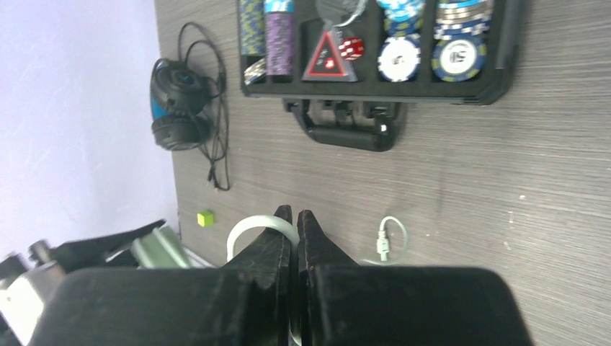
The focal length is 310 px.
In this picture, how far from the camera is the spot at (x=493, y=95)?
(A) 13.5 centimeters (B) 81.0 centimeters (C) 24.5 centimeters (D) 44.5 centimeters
C

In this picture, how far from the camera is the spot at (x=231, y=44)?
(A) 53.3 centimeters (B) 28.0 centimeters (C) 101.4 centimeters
A

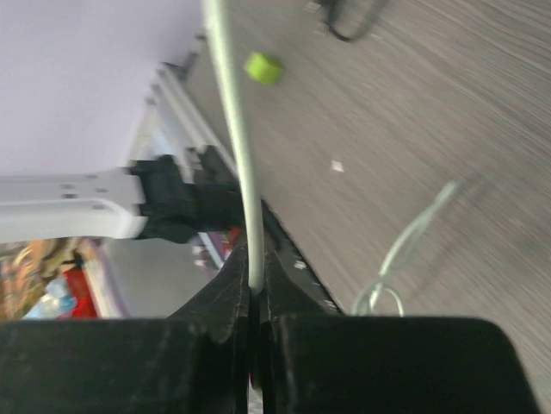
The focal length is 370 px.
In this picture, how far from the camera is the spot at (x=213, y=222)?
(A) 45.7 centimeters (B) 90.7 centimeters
A

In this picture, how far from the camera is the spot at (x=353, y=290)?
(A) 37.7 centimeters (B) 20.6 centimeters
A

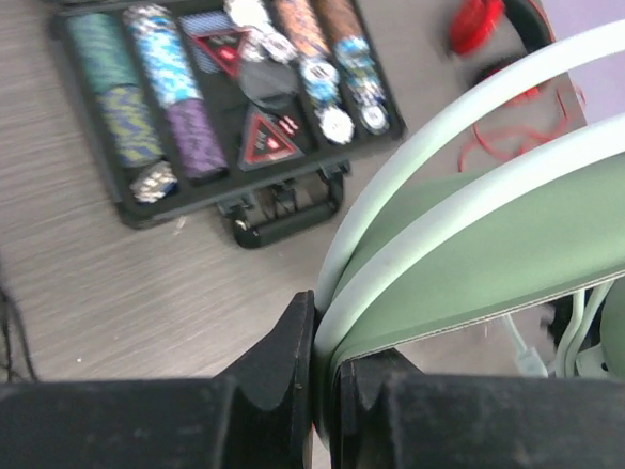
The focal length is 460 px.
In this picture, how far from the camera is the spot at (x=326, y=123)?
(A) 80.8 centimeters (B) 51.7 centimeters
B

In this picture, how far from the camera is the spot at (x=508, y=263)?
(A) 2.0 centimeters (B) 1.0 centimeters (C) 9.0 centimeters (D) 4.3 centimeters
C

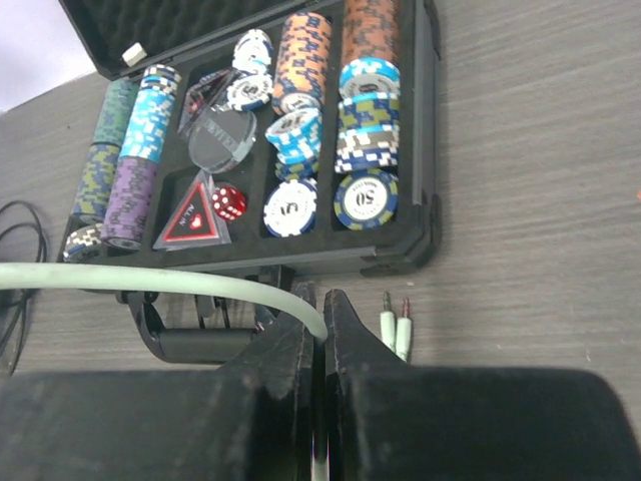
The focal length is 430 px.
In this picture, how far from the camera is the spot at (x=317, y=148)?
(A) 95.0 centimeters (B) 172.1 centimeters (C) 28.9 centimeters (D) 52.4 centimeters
C

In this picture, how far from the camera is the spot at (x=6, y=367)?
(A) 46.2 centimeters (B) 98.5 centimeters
A

